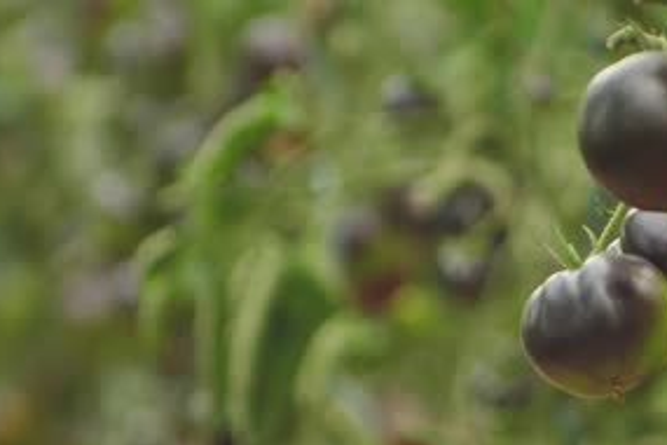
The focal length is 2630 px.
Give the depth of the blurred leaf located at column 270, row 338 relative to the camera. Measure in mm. Around 1563 mm.
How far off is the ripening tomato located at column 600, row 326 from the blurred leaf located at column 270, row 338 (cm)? Approximately 65.5 cm.
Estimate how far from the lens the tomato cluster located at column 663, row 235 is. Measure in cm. 95.6 cm from the camera.
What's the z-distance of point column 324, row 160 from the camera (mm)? The depth is 1802 mm.
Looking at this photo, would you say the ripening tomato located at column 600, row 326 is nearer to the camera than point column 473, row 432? Yes.
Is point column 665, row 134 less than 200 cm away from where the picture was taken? Yes.
